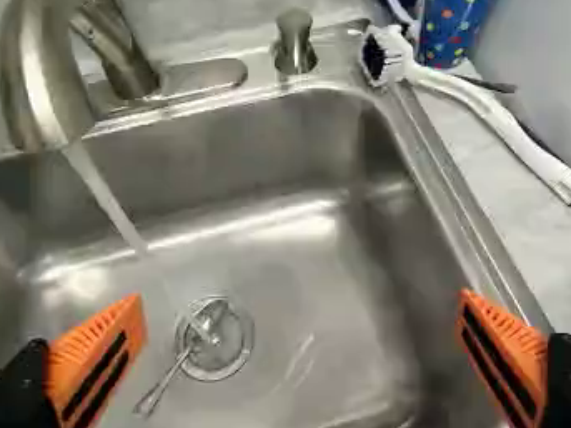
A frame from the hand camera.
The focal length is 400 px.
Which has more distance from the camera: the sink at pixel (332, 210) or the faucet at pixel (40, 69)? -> The sink
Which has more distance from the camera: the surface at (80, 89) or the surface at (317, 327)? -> The surface at (317, 327)
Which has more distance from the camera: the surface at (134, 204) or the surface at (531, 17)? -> The surface at (134, 204)
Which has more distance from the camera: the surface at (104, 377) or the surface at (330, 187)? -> The surface at (330, 187)
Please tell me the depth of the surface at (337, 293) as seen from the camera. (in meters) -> 0.563 m
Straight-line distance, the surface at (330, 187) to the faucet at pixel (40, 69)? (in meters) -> 0.430 m
